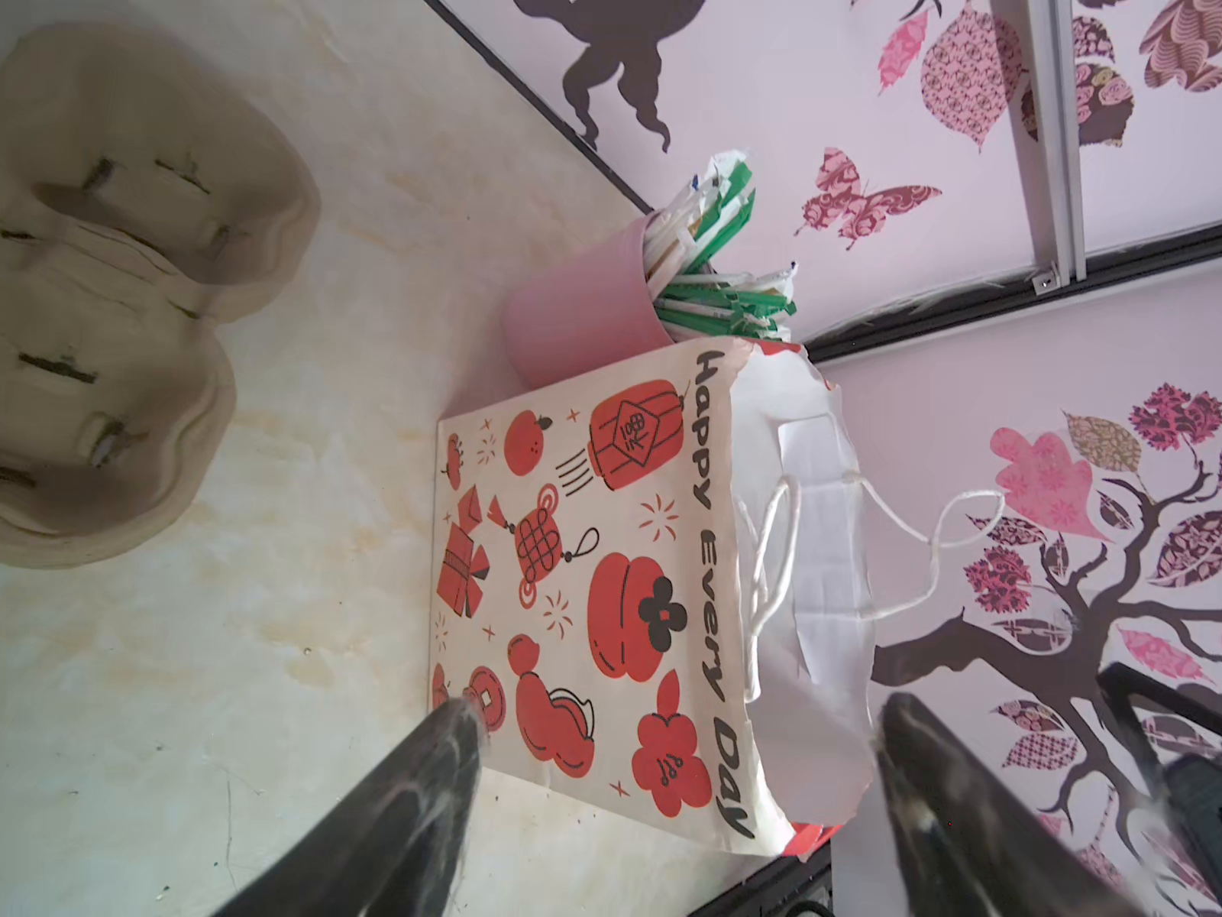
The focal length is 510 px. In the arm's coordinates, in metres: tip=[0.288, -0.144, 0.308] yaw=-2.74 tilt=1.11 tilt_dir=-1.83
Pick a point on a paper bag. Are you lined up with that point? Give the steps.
Paper bag: at (607, 482)
Going straight down, the gripper lands at: (227, 664)
Error right in the image: about 0.099 m
Error up in the image: about 0.083 m
Image right, in the arm's axes = (cos(yaw), sin(yaw)) = (cos(-2.74), sin(-2.74)) = (-0.920, -0.391)
Image up, in the arm's axes = (-sin(yaw), cos(yaw)) = (0.391, -0.920)
Move = error right * image right + error up * image up = 0.099 * (-0.920, -0.391) + 0.083 * (0.391, -0.920) = (-0.059, -0.115) m
Goal = tip + move = (0.288, -0.144) + (-0.059, -0.115) = (0.229, -0.259) m
Distance to move = sqrt((-0.059)^2 + (-0.115)^2) = 0.129 m
Lined up (within 0.02 m)? 0.129 >= 0.02, so no
